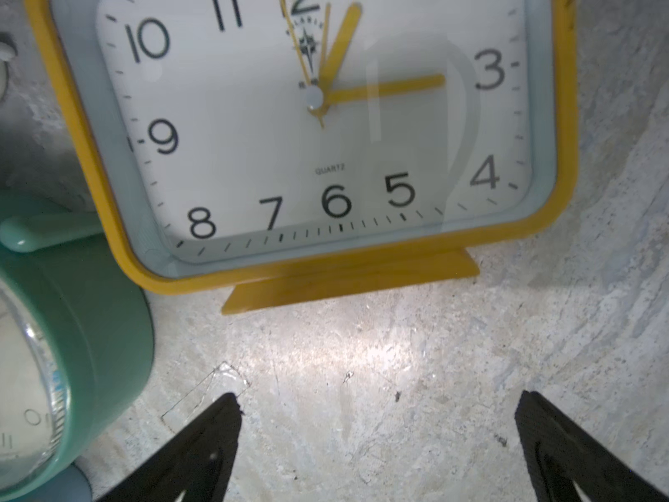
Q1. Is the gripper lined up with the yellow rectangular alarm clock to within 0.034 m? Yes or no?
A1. no

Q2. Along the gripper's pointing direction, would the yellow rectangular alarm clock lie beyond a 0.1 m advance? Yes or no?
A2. no

